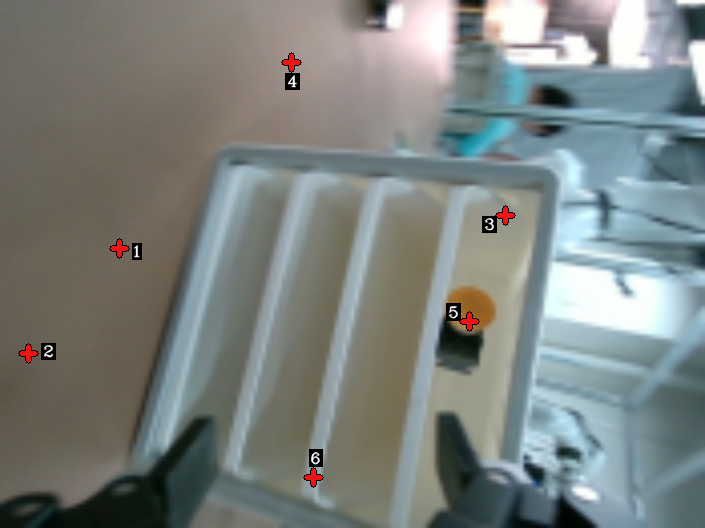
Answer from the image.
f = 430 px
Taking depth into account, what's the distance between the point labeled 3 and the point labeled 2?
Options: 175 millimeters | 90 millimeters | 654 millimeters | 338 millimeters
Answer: 338 millimeters
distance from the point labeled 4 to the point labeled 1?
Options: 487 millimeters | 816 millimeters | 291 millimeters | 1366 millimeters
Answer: 291 millimeters
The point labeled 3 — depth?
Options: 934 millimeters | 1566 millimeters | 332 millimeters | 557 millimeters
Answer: 332 millimeters
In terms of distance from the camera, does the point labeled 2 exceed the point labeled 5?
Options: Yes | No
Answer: No
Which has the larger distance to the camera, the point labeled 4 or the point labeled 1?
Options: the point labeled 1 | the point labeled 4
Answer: the point labeled 4
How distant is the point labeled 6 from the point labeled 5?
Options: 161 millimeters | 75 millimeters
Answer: 161 millimeters
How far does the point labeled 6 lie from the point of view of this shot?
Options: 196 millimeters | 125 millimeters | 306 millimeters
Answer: 306 millimeters
